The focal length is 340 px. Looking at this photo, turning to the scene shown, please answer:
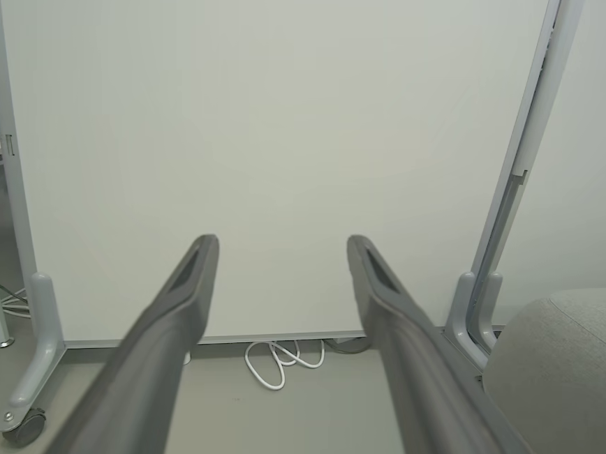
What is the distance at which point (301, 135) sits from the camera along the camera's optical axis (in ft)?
2.15

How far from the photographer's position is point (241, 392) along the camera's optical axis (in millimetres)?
748

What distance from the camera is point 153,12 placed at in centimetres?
53.3

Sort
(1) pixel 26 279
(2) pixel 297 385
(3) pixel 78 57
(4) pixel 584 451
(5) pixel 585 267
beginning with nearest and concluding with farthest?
(4) pixel 584 451
(3) pixel 78 57
(1) pixel 26 279
(2) pixel 297 385
(5) pixel 585 267

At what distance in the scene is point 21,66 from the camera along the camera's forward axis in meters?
0.52

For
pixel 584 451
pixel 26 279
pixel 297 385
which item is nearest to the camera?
pixel 584 451

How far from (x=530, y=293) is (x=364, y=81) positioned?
738 millimetres

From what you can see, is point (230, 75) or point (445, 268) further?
point (445, 268)

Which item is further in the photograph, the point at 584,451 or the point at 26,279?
the point at 26,279

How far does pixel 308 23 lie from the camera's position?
0.58 m

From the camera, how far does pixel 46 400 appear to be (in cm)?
66.4

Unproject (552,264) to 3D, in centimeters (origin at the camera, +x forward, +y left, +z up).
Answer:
(90.4, -66.1, -10.0)

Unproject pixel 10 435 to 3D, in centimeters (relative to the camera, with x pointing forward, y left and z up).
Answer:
(55.9, 51.2, -36.6)

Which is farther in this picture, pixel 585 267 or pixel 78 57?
pixel 585 267

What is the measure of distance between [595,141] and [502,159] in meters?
0.24

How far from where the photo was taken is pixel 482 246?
840 mm

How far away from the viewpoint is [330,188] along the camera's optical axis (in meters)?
0.71

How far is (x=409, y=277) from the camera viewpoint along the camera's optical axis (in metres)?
0.83

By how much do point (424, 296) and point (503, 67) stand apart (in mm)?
538

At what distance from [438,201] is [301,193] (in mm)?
315

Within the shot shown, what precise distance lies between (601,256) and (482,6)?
29.48 inches

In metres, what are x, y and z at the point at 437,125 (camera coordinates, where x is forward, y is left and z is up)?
(0.700, -0.276, 0.208)

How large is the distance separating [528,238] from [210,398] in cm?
84.6
